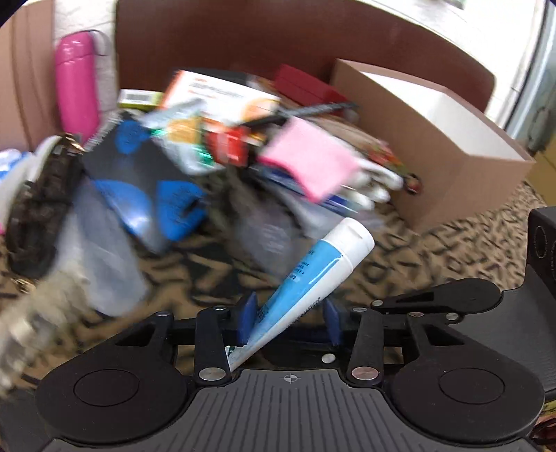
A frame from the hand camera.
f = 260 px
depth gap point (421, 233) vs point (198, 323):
19.3 centimetres
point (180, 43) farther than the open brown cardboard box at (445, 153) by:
5.5 centimetres
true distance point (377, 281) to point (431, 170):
13.3 centimetres
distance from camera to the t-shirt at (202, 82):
Not in the image
